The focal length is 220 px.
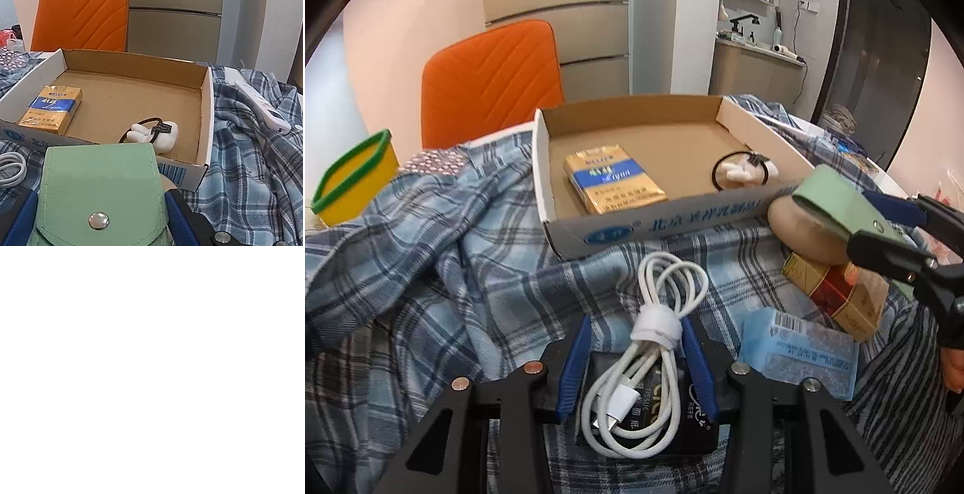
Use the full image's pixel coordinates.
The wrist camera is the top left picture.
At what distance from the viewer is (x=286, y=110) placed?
29.9 centimetres

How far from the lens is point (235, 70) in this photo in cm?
42.6

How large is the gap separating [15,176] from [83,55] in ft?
0.758

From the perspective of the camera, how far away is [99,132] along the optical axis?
0.826 feet

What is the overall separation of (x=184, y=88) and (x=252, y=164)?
0.507 feet

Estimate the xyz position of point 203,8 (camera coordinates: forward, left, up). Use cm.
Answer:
(89.9, -26.0, 50.7)

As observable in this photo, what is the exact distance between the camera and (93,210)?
0.341 feet

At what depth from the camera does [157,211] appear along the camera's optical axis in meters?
0.108

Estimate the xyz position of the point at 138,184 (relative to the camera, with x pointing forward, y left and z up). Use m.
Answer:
(0.119, 0.006, -0.034)

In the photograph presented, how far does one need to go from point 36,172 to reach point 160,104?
17.7cm

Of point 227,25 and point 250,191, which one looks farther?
point 227,25

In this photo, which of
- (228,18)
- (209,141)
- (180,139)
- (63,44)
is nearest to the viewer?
(209,141)

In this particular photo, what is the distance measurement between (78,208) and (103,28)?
553 mm

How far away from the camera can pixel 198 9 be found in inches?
35.65

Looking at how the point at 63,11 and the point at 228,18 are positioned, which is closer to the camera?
the point at 63,11

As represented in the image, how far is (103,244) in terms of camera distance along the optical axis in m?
0.091

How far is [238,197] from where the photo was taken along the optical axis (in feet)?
0.637
